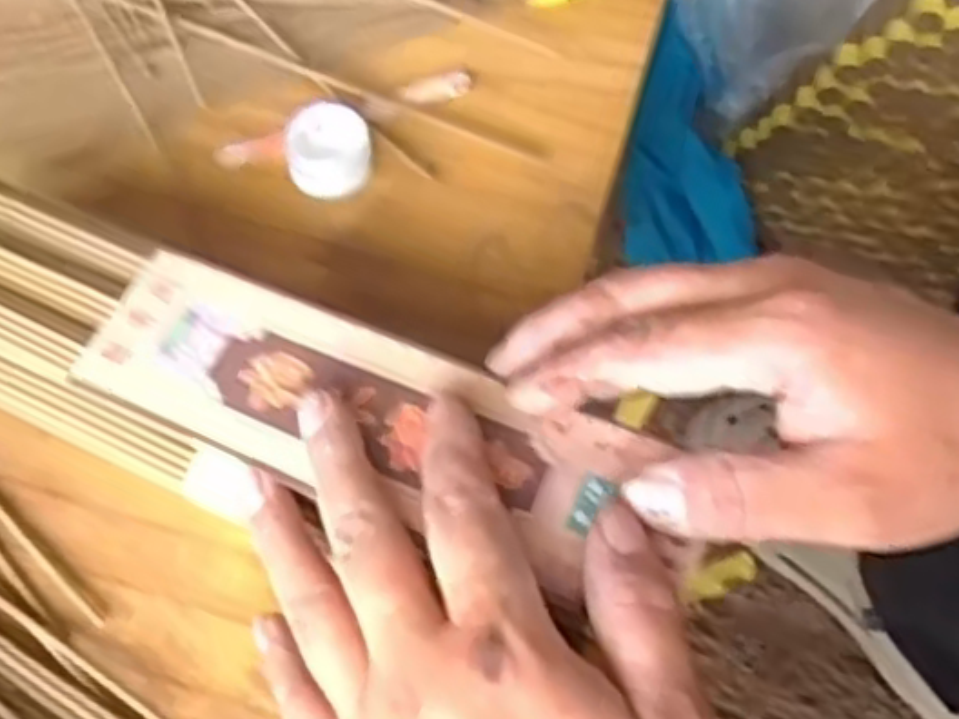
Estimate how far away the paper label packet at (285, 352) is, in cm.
37.8
